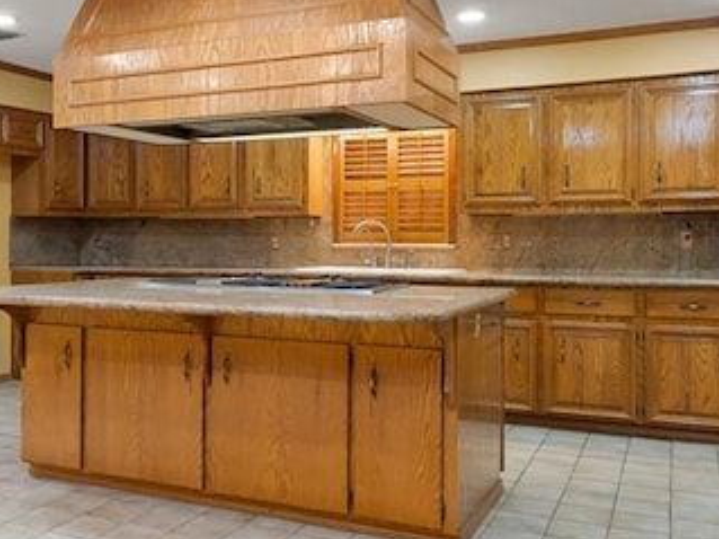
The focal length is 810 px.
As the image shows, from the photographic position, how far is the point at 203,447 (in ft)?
11.4

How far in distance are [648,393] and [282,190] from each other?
114 inches

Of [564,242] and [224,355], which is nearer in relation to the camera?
[224,355]

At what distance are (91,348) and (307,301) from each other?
1.15 metres

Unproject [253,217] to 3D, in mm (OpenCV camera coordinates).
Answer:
(-866, -419, 6484)

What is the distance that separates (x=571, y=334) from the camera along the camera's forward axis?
5311 millimetres

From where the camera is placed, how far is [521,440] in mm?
5076

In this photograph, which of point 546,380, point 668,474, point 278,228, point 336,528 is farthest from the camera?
point 278,228

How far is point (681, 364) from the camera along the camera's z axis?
5139mm

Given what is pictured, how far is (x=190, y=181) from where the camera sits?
6.54m

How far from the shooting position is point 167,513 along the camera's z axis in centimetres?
344

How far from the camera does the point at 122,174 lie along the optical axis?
21.9ft

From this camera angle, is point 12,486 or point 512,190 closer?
point 12,486

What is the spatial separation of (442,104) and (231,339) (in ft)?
4.61

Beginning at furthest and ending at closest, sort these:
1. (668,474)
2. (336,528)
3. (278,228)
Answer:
(278,228) → (668,474) → (336,528)

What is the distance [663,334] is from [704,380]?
332mm

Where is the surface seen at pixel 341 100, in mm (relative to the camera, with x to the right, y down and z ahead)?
(-79, -678, 3247)

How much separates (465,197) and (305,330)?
271 centimetres

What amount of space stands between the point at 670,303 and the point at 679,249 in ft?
2.35

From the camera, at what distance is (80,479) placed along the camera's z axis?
3757mm

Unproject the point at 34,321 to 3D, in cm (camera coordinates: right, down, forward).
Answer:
(-157, 25, 375)

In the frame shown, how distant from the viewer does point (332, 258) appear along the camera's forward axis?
21.1 feet

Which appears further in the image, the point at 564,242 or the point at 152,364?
the point at 564,242
